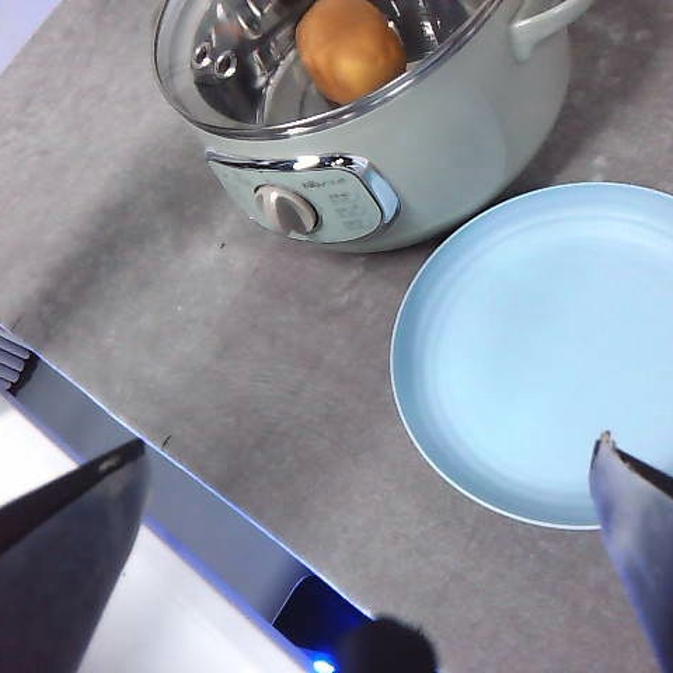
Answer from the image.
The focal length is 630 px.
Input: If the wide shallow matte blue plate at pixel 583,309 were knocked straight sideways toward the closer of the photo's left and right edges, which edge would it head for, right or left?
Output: Right.
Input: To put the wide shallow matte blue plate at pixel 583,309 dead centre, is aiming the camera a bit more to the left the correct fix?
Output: No.
